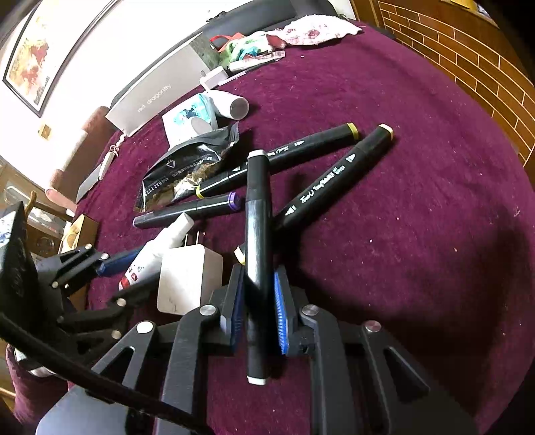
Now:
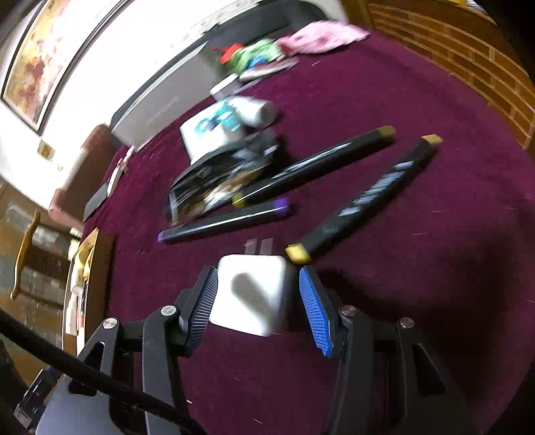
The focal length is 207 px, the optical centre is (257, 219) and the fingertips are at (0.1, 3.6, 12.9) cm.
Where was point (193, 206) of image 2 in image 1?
[163, 195]
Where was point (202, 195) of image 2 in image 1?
[172, 184]
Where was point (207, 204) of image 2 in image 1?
[176, 193]
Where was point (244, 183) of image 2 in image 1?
[204, 175]
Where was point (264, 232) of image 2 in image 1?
[219, 223]
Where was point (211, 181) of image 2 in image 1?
[179, 172]
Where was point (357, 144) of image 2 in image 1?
[320, 139]
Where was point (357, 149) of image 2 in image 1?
[320, 144]
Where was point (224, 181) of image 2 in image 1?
[191, 172]
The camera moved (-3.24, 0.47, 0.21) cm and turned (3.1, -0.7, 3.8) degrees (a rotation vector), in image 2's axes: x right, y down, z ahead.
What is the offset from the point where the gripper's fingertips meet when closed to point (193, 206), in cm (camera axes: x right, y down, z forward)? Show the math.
Match in image 1: (163, 195)
Lens distortion: too large to triangulate
Depth by eye ≈ 18.6 cm
Right of the camera ≈ -5.9 cm
Down from the camera ≈ -1.2 cm
From the fingertips = (right, down, depth) − fingertips = (-5.9, -1.2, 18.6) − (0.1, 3.6, 12.9) = (-6.0, -4.8, 5.7) cm
Would closing now pinch that exact spot? no
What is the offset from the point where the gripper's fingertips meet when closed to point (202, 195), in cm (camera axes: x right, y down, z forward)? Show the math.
Match in image 1: (172, 184)
Lens distortion: too large to triangulate
Depth by eye ≈ 18.2 cm
Right of the camera = (x − centre x) × depth / focal length = (202 − 257) × 18.2 / 207 = -4.8 cm
Down from the camera = (y − centre y) × depth / focal length = (195 − 219) × 18.2 / 207 = -2.1 cm
From the fingertips = (right, down, depth) − fingertips = (-4.8, -2.1, 18.2) − (0.1, 3.6, 12.9) = (-4.9, -5.7, 5.3) cm
Would closing now pinch that exact spot? no
